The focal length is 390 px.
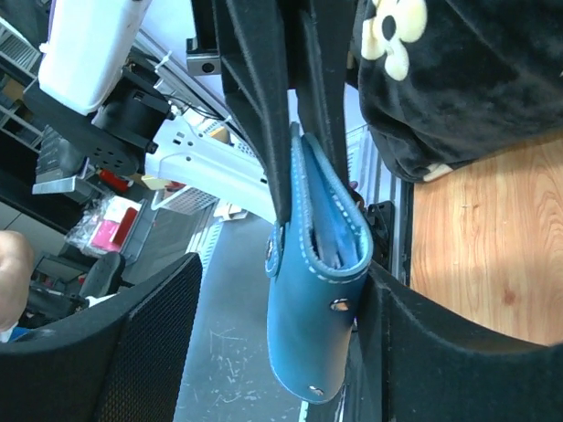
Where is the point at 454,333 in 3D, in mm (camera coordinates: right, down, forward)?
(32, 23, 72)

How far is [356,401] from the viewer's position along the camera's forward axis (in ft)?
1.490

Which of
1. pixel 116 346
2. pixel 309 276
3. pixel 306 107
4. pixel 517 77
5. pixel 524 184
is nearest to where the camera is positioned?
pixel 116 346

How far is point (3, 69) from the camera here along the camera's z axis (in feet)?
12.664

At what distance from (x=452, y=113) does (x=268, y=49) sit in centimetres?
36.8

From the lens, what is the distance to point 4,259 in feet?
2.988

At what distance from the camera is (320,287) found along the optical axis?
0.387ft

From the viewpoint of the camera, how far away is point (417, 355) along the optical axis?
0.071 meters

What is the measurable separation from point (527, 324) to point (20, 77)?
466.8cm

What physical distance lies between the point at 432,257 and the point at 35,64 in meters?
4.525

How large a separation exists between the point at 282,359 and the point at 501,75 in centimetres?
36.8

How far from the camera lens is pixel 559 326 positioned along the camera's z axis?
357 mm

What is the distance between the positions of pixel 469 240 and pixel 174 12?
57.0 centimetres

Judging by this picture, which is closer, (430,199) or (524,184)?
(524,184)

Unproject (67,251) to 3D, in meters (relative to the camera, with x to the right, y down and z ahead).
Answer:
(-2.003, 0.381, 3.723)

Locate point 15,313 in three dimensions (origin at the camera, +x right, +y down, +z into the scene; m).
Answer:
(-0.575, 0.222, 0.861)

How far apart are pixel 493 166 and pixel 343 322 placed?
0.463m

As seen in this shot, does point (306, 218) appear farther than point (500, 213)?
No

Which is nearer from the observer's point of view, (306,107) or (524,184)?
(306,107)

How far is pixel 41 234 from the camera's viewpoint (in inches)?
152.74

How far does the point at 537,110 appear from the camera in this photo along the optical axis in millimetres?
397

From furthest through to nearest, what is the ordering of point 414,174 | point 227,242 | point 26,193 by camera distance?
point 26,193 > point 227,242 > point 414,174

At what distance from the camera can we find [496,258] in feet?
1.423
